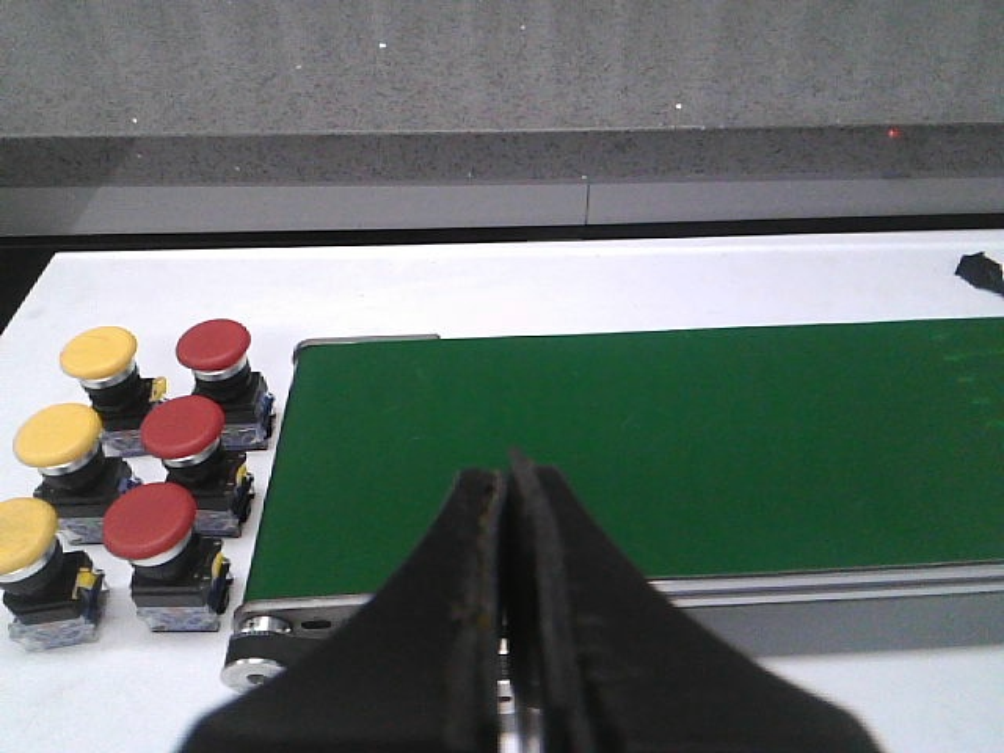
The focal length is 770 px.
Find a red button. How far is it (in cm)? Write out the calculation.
Position in the image: (151, 518)
Edge pixels: (104, 521), (193, 521)
Apparent size = 193 − 104 = 89 px
Actual size ≈ 3.7 cm
Depth = focal length × actual size ÷ apparent size = 770 × 3.7 ÷ 89 = 32.0 cm
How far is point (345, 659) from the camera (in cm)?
6.3
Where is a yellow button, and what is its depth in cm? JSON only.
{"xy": [99, 353], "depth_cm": 41.0}
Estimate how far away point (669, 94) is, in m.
0.575
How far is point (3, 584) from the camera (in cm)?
32.6
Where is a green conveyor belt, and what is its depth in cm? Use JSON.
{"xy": [747, 451], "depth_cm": 35.9}
